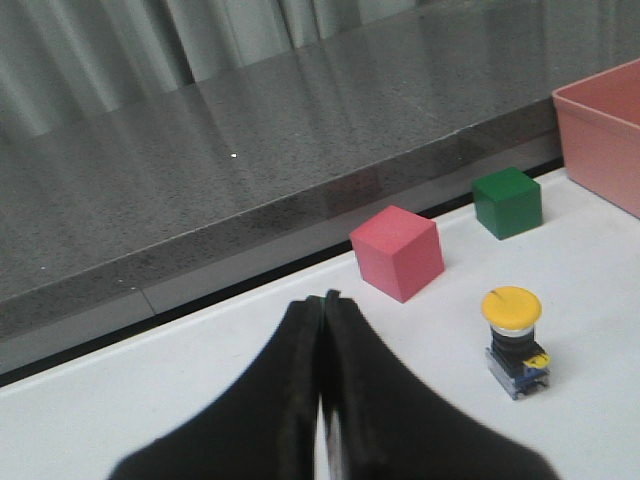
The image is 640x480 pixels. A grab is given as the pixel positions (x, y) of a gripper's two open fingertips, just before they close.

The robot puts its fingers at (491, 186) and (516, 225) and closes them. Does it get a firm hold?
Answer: No

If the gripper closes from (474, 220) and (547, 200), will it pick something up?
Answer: Yes

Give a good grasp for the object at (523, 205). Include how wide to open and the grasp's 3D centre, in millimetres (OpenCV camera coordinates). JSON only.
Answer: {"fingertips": [[469, 224], [543, 191]], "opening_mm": 90, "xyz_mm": [194, -11, 516]}

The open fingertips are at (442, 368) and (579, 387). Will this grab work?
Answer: No

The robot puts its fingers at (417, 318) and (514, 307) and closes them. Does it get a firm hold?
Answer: No

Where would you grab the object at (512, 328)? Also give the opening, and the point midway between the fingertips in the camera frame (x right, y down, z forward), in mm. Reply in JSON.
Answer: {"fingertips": [[469, 336], [561, 337]], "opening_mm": 60, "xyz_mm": [136, 84, 348]}

